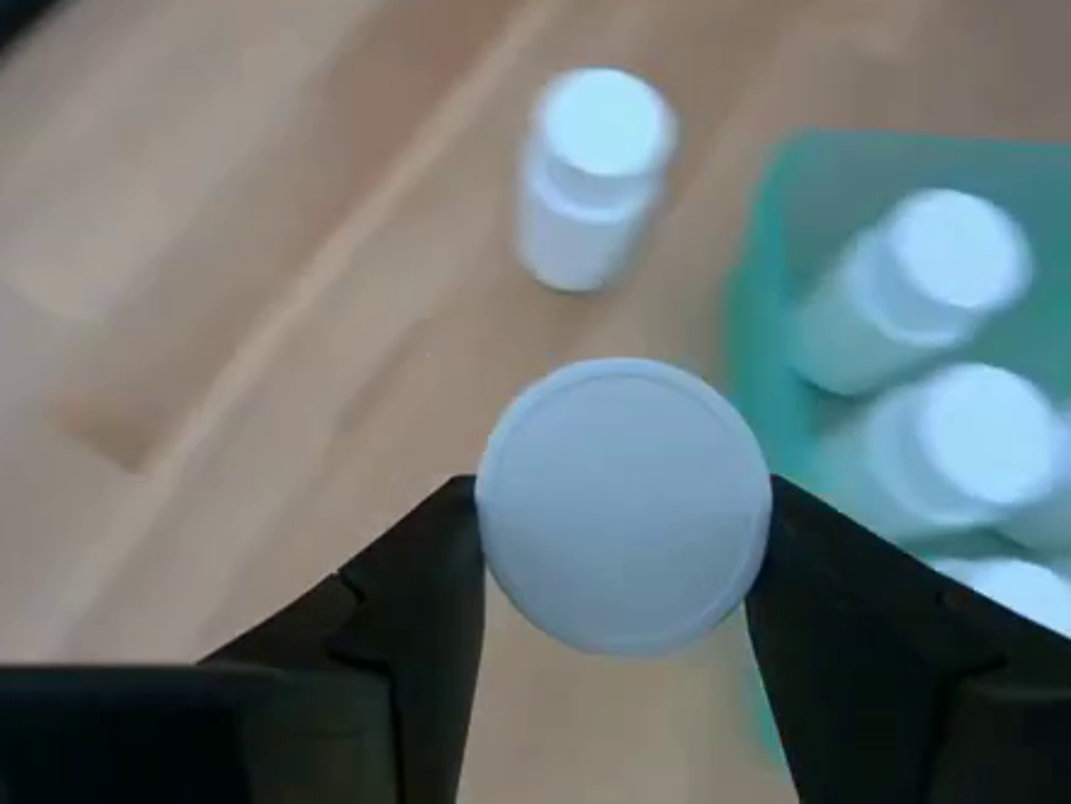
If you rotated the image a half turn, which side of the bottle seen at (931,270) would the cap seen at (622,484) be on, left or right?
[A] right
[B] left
A
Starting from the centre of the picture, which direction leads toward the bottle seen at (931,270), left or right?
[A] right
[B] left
A
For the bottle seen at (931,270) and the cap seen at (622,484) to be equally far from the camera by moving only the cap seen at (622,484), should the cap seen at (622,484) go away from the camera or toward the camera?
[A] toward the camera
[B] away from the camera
B
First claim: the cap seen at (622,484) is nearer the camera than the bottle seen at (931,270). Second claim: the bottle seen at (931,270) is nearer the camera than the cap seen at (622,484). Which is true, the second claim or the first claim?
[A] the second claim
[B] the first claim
B
